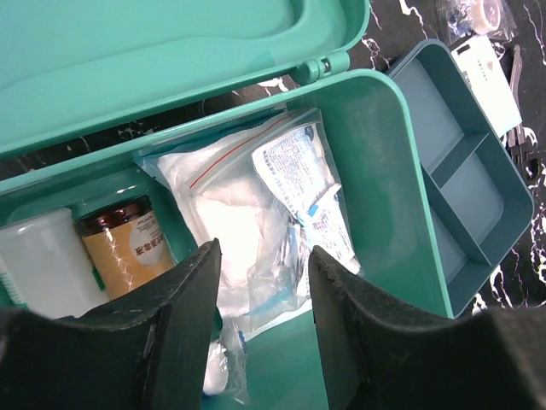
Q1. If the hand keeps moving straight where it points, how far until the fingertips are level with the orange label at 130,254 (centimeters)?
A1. 2.0

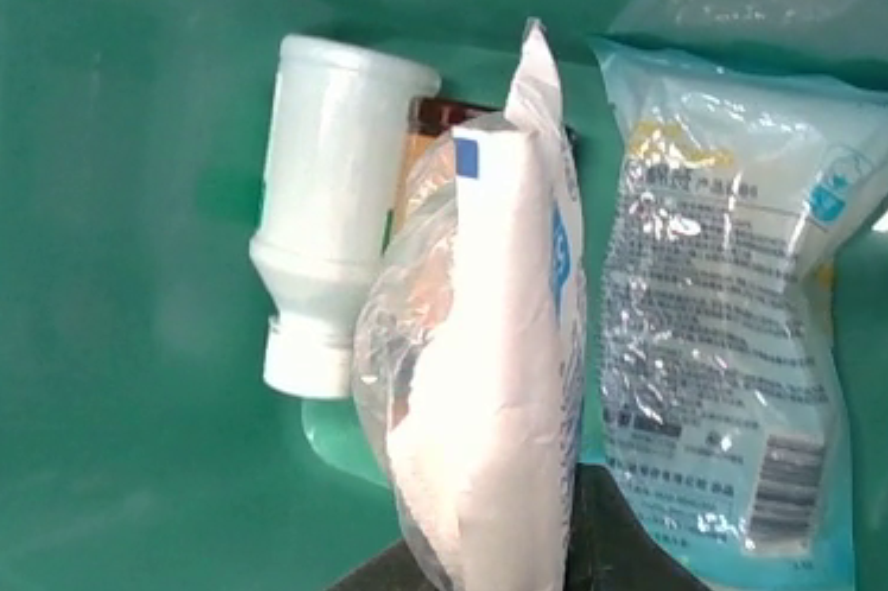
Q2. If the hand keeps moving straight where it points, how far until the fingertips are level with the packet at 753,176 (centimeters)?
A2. 9.2

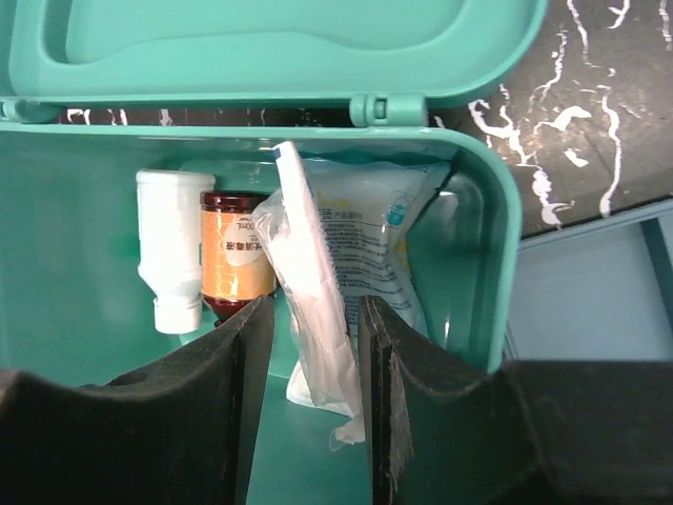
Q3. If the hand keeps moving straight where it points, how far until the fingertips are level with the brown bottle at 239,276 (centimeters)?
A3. 5.5

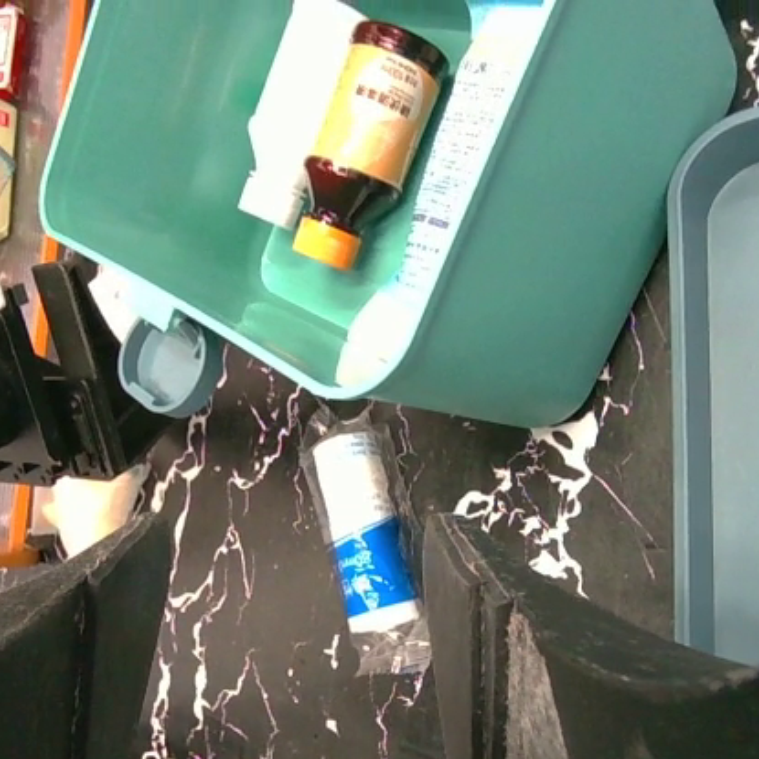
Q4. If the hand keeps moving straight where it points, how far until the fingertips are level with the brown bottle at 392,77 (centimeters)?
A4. 21.7

